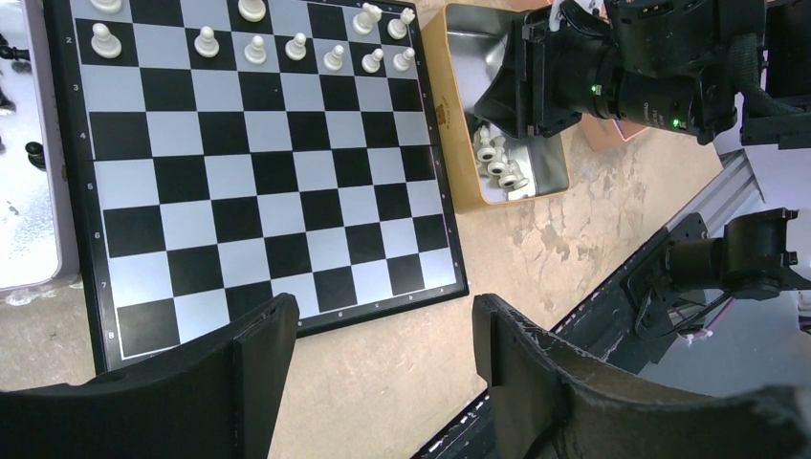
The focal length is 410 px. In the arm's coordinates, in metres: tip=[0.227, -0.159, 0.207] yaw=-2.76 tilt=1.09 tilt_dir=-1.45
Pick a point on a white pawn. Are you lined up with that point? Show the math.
White pawn: at (105, 43)
Spot straight below the gripper: (293, 309)
Error right in the image ≈ -0.134 m
Error up in the image ≈ 0.169 m
Image right, in the arm's axes = (cos(yaw), sin(yaw)) = (cos(-2.76), sin(-2.76)) = (-0.928, -0.372)
Image up, in the arm's axes = (-sin(yaw), cos(yaw)) = (0.372, -0.928)
Move = error right · image right + error up · image up = -0.134 · (-0.928, -0.372) + 0.169 · (0.372, -0.928) = (0.187, -0.107) m
Goal = tip + move = (0.227, -0.159) + (0.187, -0.107) = (0.414, -0.266) m
Length of the move = √(0.187² + (-0.107)²) = 0.215 m
Lined up (within 0.02 m)? 0.215 ≥ 0.02, so no
